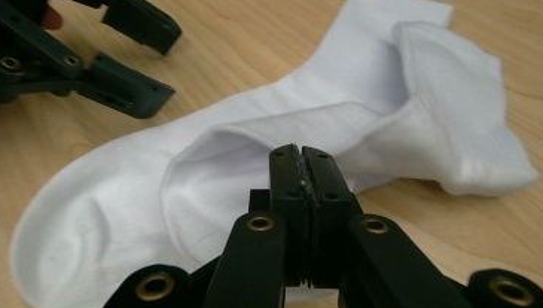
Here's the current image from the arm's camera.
the longer sock @ (84, 215) distance from viewpoint (centimeters): 14.6
the shorter sock @ (448, 88) distance to camera (centimeters): 17.5
farther from camera (the point at (270, 283) vs the point at (387, 73)): point at (387, 73)
